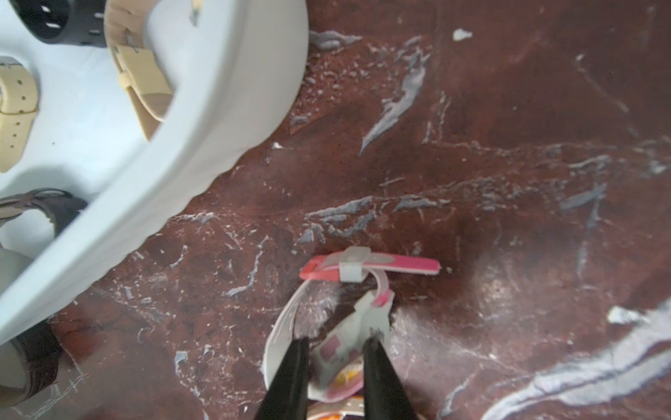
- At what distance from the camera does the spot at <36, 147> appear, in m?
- About 0.147 m.
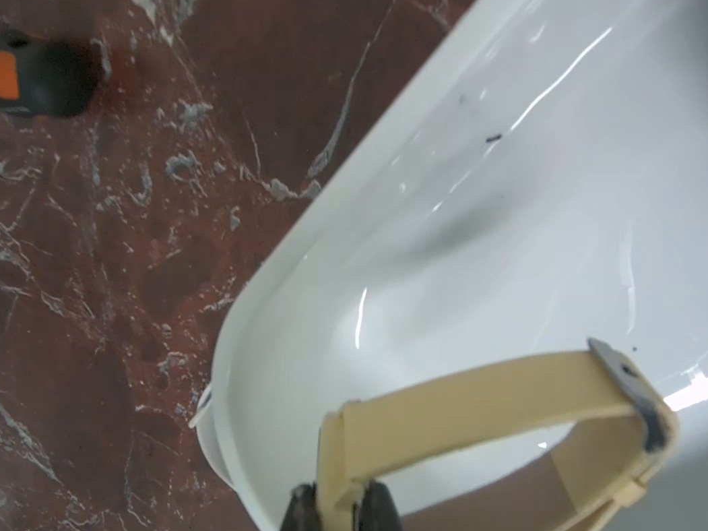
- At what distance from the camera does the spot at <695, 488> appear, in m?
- About 0.142 m.
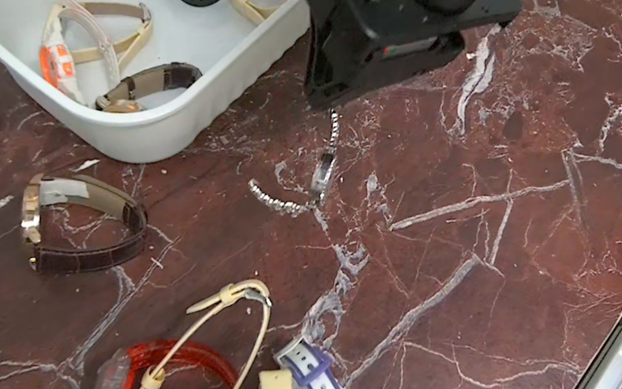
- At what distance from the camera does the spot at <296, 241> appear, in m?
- About 0.339 m.
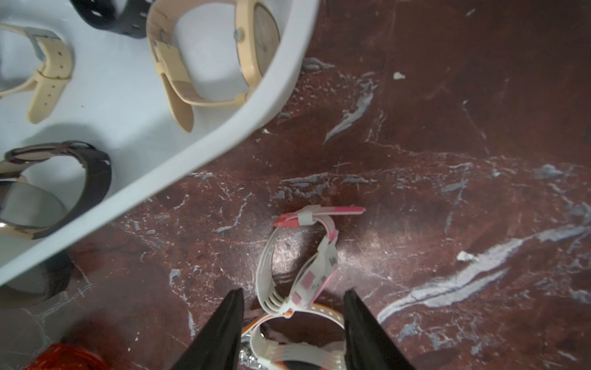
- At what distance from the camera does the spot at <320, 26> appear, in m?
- About 0.107 m.
